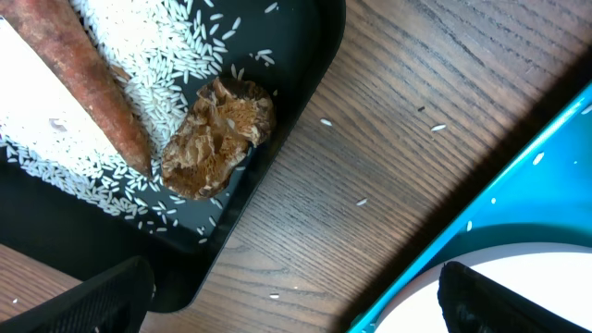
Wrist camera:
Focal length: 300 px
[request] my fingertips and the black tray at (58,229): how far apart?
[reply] approx. 158 millimetres
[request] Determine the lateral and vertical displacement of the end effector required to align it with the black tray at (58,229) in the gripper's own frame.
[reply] left: 138 millimetres, down: 36 millimetres
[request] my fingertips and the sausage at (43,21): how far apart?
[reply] approx. 147 millimetres
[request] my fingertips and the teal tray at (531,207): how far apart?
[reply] approx. 140 millimetres
